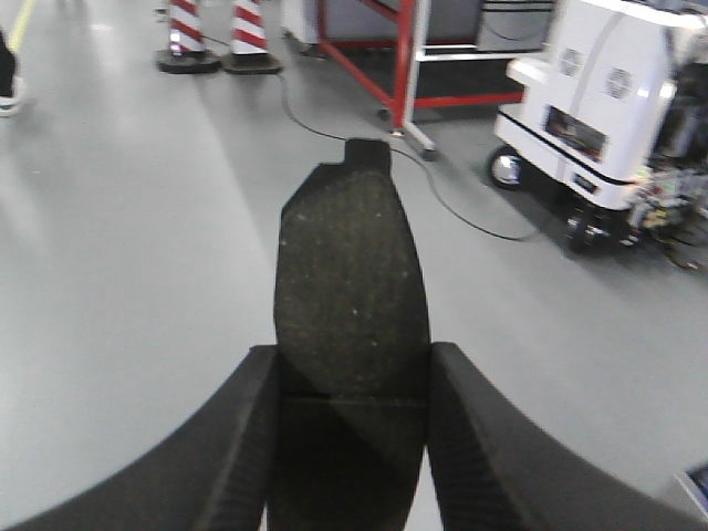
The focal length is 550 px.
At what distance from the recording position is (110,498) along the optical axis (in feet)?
0.21

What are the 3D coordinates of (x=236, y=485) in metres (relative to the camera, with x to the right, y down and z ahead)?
(-0.017, 0.034, 0.079)

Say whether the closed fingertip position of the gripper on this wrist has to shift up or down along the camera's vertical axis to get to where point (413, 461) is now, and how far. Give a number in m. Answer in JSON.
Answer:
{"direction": "down", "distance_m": 0.019}

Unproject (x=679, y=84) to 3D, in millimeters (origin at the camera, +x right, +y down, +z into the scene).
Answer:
(974, -488, 1640)

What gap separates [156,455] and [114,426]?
1338 millimetres

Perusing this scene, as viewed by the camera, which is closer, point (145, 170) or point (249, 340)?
point (249, 340)

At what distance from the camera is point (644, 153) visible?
1739 millimetres

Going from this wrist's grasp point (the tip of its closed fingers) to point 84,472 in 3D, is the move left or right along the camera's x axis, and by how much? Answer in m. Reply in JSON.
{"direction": "left", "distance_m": 0.563}

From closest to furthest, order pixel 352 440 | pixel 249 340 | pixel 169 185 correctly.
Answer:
pixel 352 440 → pixel 249 340 → pixel 169 185

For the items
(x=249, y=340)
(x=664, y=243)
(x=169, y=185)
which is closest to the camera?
(x=249, y=340)

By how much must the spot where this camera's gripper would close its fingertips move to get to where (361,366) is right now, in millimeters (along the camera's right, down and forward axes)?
(2, -4, -2)

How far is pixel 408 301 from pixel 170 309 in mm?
1576

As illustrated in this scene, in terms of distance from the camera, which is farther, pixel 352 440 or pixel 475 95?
pixel 475 95

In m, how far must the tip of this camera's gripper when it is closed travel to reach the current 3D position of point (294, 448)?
0.02

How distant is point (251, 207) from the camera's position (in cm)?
208.9

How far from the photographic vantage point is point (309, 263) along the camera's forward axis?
0.397 feet

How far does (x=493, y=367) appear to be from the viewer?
1.49 m

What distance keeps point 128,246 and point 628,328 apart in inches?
63.26

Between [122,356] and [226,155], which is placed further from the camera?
[226,155]

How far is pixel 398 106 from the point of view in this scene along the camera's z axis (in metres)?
2.71

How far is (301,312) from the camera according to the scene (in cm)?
11.9

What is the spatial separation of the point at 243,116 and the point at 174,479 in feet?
9.46

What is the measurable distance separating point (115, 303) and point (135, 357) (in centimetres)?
24.0

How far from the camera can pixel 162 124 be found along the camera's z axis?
265.9cm

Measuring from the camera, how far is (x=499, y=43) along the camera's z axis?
8.566 ft

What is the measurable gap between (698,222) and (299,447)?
235.4cm

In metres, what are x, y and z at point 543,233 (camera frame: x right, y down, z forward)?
(0.725, -0.054, 2.081)
